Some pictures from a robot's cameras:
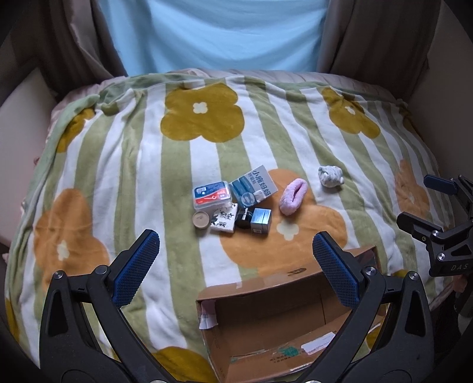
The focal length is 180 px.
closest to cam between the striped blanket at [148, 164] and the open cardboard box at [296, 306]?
The open cardboard box is the nearer one.
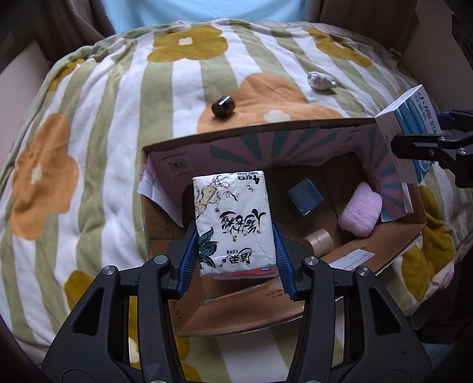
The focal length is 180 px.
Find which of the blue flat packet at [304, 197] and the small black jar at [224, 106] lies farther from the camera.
The small black jar is the farther one.
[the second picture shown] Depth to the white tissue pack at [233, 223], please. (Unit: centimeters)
I'd estimate 10.8 cm.
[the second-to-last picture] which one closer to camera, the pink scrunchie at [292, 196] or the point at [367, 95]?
The pink scrunchie at [292, 196] is nearer the lens.
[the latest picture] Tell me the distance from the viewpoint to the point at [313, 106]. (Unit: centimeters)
Maybe 30.3 cm.
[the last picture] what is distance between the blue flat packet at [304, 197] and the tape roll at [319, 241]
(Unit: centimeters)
Roughly 6.1 cm.
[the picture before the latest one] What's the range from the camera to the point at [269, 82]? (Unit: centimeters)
It's roughly 59.3 cm from the lens.
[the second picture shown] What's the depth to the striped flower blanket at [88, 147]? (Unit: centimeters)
The camera is 24.3 cm from the striped flower blanket at [88, 147].
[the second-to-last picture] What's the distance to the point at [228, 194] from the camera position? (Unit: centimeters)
Around 36.8 cm.
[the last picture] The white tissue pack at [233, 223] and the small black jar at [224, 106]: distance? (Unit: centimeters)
About 23.8 cm apart.
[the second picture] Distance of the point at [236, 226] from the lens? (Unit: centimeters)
Somewhere near 10.8 cm.
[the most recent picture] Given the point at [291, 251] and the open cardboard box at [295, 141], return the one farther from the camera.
It's the open cardboard box at [295, 141].
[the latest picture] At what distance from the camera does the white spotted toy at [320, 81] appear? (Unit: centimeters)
It's roughly 31.9 cm from the lens.
